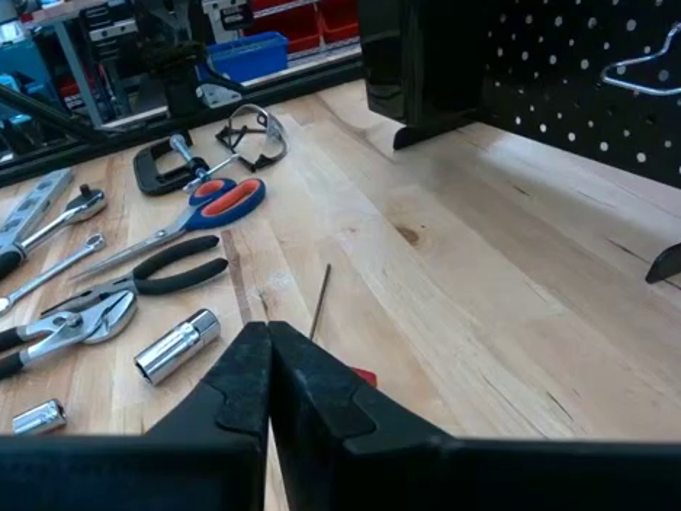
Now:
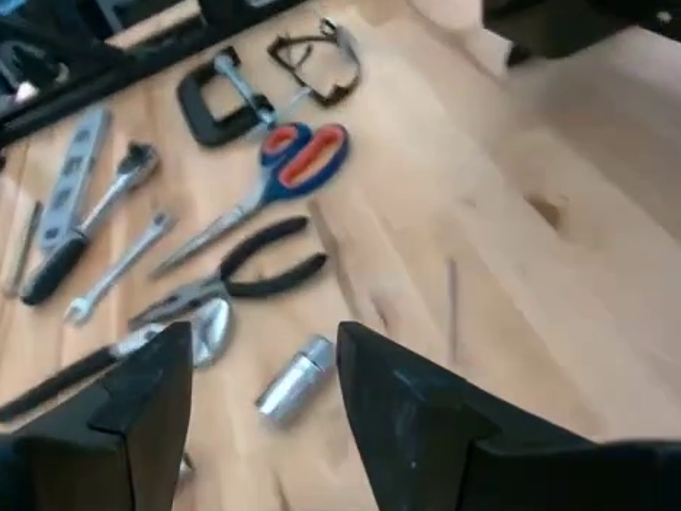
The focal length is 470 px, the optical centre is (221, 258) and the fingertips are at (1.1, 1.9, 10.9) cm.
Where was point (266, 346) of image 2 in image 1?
[161, 327]
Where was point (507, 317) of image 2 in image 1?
[365, 302]
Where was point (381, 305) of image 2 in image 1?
[265, 296]
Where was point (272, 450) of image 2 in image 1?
[142, 405]
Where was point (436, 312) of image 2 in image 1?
[309, 300]
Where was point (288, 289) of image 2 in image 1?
[190, 287]
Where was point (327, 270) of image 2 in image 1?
[226, 274]
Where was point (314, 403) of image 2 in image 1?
[187, 367]
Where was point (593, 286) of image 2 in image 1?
[434, 281]
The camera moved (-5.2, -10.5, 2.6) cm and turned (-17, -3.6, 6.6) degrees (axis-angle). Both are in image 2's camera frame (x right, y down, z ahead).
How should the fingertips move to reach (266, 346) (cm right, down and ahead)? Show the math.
Match in image 1: (161, 327)
Lens distortion: small
With the camera's turn undone = (161, 327) rotated by (17, 3.6, -6.6) degrees = (191, 192)
Disparity in y = 192 − 346 = -154 px
Pixels from centre = 192 − 258 = -66 px
Depth = (focal length × move down − pixels from centre × move ahead) / disparity = (470 × (-10.5) − (-66) × 2.6) / (-154) = (-4935 − (-171.6)) / (-154) = -4763.4 / (-154) = 30.9 cm
Right of the camera = (x − centre x) × depth / focal length = (266 − 221) × 30.9 / 470 = 3.0 cm
Down from the camera = (y − centre y) × depth / focal length = (346 − 258) × 30.9 / 470 = 5.8 cm
Offset = (right, down, depth) − fingertips = (3.0, 5.8, 30.9) − (1.1, 1.9, 10.9) = (1.9, 3.9, 20.0) cm
Between the fingers? no
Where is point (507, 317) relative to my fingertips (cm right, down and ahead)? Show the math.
Match in image 1: (365, 302)
Lens distortion: small
With the camera's turn undone = (365, 302) rotated by (17, 3.6, -6.6) degrees = (398, 141)
Disparity in y = 141 − 317 = -176 px
Pixels from centre = 141 − 258 = -117 px
Depth = (focal length × move down − pixels from centre × move ahead) / disparity = (470 × (-10.5) − (-117) × 2.6) / (-176) = (-4935 − (-304.2)) / (-176) = -4630.8 / (-176) = 26.3 cm
Right of the camera = (x − centre x) × depth / focal length = (507 − 221) × 26.3 / 470 = 16.0 cm
Down from the camera = (y − centre y) × depth / focal length = (317 − 258) × 26.3 / 470 = 3.3 cm
Offset = (right, down, depth) − fingertips = (16.0, 3.3, 26.3) − (1.1, 1.9, 10.9) = (14.9, 1.4, 15.4) cm
Between the fingers? no
